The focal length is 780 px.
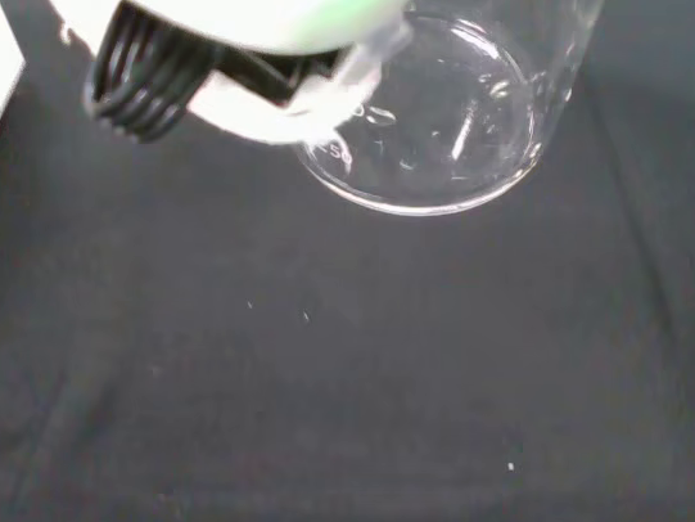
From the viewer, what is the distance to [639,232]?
12.33 inches

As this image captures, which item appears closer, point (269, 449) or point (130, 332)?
point (269, 449)

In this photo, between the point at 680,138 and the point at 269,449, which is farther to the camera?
the point at 680,138

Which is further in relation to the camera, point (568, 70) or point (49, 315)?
point (568, 70)

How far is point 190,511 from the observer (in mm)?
244

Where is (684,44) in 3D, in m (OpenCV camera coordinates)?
(0.168, -0.108, 0.393)

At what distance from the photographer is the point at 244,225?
319mm

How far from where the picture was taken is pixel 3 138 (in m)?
0.356

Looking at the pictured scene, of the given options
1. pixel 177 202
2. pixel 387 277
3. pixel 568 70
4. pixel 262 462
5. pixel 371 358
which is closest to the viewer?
pixel 262 462

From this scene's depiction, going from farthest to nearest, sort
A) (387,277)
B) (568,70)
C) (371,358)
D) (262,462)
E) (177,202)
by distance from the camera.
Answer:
(568,70)
(177,202)
(387,277)
(371,358)
(262,462)

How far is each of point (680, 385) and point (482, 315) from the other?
0.232ft

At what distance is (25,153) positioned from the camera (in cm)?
34.9

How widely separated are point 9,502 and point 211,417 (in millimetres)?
65

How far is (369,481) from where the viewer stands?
0.248 m

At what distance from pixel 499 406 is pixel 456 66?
18.6cm

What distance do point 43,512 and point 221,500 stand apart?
0.054m

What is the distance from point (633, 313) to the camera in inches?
11.34

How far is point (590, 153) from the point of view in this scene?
343 mm

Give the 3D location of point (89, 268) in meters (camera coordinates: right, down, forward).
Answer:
(-0.100, 0.003, 0.306)

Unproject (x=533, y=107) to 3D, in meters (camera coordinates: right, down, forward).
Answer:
(0.086, -0.071, 0.363)

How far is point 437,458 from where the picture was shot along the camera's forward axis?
0.253m

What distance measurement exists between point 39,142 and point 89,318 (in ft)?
0.345

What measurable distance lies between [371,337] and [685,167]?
0.528ft
